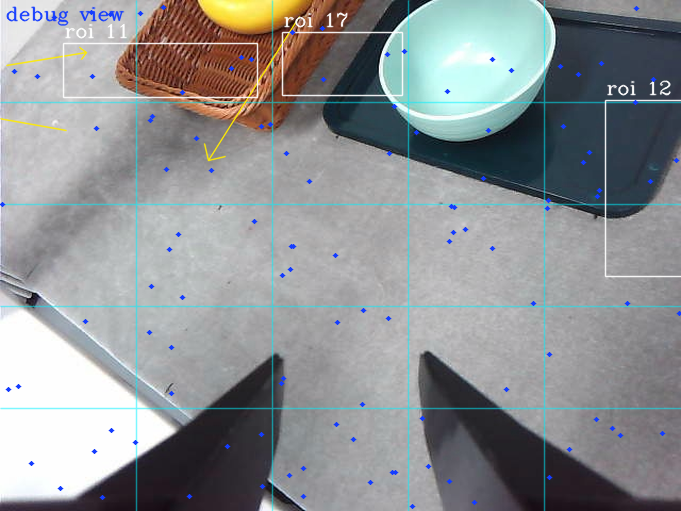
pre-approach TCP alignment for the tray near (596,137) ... right 17.1 cm, up 2.6 cm
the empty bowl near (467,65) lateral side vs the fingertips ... right
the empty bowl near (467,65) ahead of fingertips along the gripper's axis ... 31.3 cm
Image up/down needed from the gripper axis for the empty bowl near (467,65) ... up
